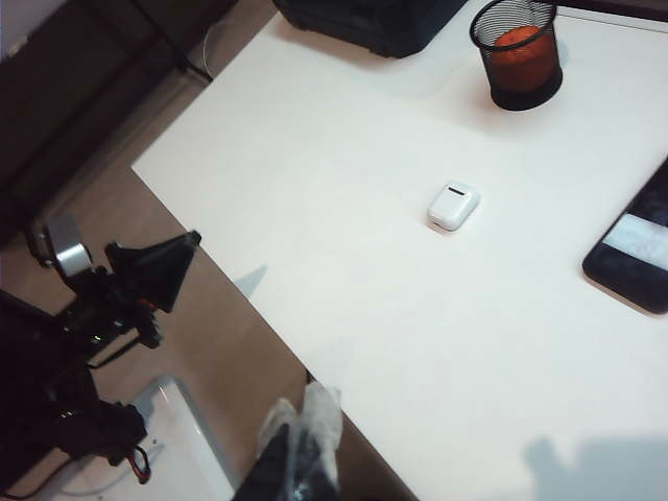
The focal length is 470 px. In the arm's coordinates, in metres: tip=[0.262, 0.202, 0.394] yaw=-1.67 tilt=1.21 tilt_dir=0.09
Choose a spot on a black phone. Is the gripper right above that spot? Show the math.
Black phone: at (627, 261)
Going straight down, the gripper lands: below the image
Gap right in the image ≈ 0.124 m
Gap up in the image ≈ 0.217 m
Image right, in the arm's axes = (cos(yaw), sin(yaw)) = (cos(-1.67), sin(-1.67)) = (-0.099, -0.995)
Image up, in the arm's axes = (-sin(yaw), cos(yaw)) = (0.995, -0.099)
Move = gap right × image right + gap up × image up = 0.124 × (-0.099, -0.995) + 0.217 × (0.995, -0.099) = (0.204, -0.145) m
Target = tip + move = (0.262, 0.202) + (0.204, -0.145) = (0.466, 0.057) m
Distance to move = √(0.204² + (-0.145)²) = 0.250 m
Lined up (within 0.02 m)? 0.250 ≥ 0.02, so no
